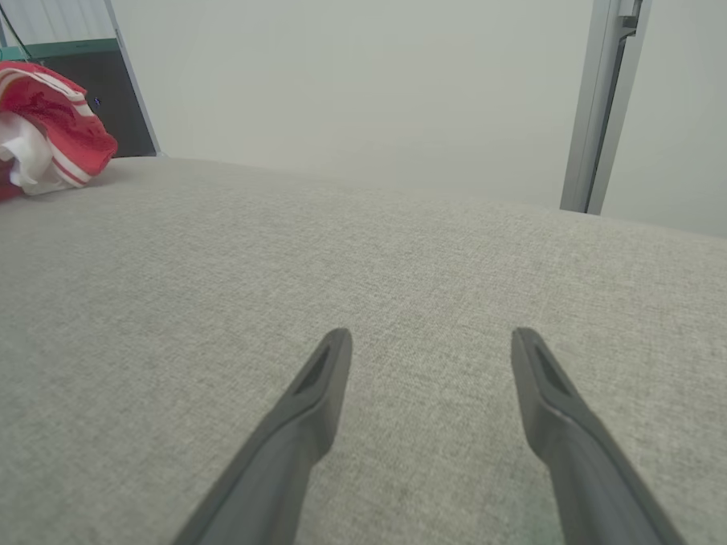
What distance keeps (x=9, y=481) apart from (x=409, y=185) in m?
0.65

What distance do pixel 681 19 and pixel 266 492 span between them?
0.57 m

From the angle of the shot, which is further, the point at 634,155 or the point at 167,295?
the point at 634,155

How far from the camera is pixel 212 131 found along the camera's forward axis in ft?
3.04

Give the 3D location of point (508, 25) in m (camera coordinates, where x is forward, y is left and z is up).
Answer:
(0.504, -0.186, 0.318)

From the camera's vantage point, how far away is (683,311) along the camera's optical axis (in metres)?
0.14

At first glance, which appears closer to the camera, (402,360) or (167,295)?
(402,360)

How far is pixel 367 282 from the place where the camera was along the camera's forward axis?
180mm

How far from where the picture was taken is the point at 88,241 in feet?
0.83

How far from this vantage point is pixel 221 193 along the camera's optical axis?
32.3cm

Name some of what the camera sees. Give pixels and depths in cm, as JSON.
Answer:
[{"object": "garment", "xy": [6, 134], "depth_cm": 33.0}]

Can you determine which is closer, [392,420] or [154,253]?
[392,420]

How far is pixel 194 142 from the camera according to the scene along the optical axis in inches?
38.80

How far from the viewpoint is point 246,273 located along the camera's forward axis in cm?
19.8

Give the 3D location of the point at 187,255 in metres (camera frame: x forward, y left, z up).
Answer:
(0.221, 0.090, 0.008)

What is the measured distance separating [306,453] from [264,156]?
85.9 cm

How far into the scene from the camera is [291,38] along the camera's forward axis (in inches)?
27.78

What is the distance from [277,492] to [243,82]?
0.87 metres
